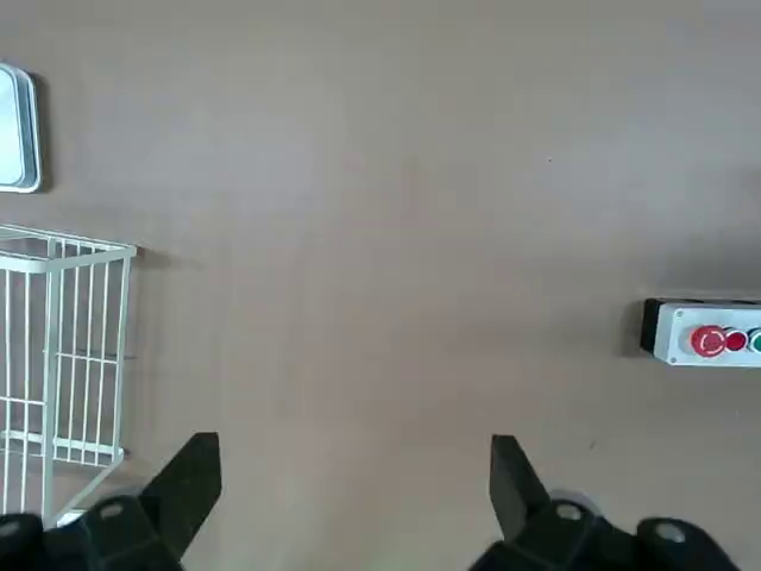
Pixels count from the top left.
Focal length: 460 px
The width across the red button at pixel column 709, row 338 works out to 38 millimeters.
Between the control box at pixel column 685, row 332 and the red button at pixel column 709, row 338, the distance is 24 millimeters.
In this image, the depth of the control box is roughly 545 millimeters.
